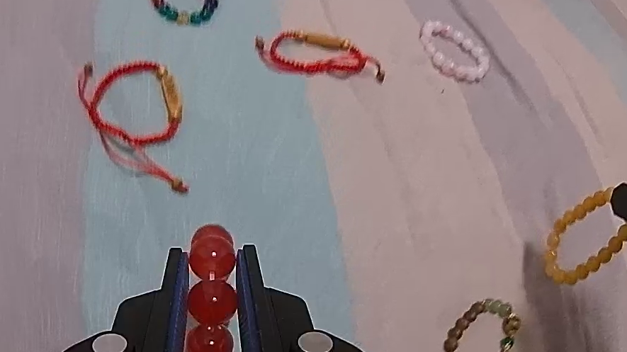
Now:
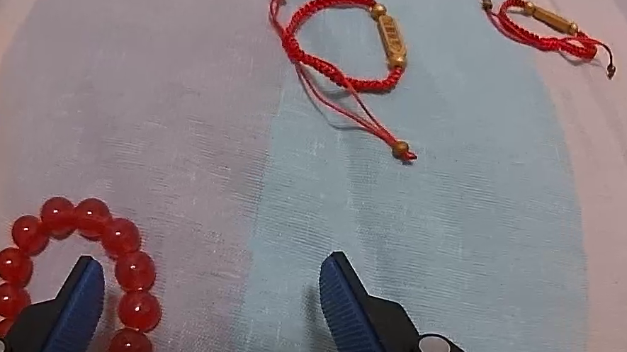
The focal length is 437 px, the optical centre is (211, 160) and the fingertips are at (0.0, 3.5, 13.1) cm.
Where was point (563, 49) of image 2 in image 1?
[330, 69]
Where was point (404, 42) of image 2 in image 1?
[180, 98]
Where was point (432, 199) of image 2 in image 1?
[205, 216]
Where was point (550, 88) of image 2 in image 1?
[313, 107]
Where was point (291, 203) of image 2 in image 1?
[105, 232]
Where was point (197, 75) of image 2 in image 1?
[29, 147]
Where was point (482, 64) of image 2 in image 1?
[250, 99]
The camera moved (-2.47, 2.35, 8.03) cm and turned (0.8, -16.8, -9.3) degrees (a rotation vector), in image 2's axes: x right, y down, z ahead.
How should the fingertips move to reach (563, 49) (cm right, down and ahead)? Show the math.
Same point in image 1: (330, 69)
Lens distortion: too large to triangulate
Estimated depth: about 18.7 cm
Right of the camera: about 20.6 cm
Down from the camera: about -6.5 cm
From the fingertips = (right, down, depth) - fingertips = (20.6, -6.5, 18.7) - (0.0, 3.5, 13.1) = (20.6, -10.0, 5.6) cm
If I closed now, would that point be between the fingertips? no
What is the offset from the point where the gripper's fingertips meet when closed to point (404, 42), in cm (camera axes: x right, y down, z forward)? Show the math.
Same point in image 1: (180, 98)
Lens distortion: too large to triangulate
Estimated depth: about 19.8 cm
Right of the camera: about 9.7 cm
Down from the camera: about -5.9 cm
From the fingertips = (right, down, depth) - fingertips = (9.7, -5.9, 19.8) - (0.0, 3.5, 13.1) = (9.7, -9.4, 6.7) cm
If I closed now, would that point be between the fingertips? no
